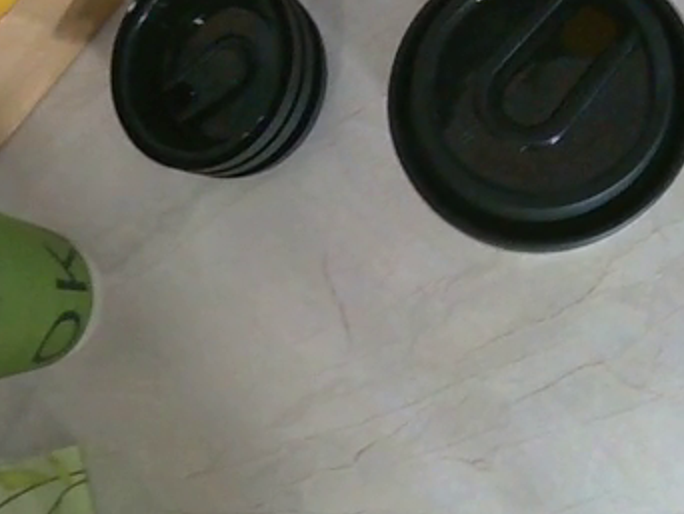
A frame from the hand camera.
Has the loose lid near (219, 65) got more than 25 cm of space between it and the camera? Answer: Yes.
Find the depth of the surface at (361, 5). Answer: Depth: 35.6 cm.
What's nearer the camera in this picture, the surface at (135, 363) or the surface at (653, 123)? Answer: That would be the surface at (653, 123).
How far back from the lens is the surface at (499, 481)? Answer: It's roughly 32.7 cm from the lens.
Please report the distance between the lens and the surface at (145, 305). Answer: 37.3 cm from the camera.
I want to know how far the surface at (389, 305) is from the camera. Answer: It's roughly 34.4 cm from the lens.
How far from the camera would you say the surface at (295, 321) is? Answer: Roughly 35.4 cm from the viewpoint.
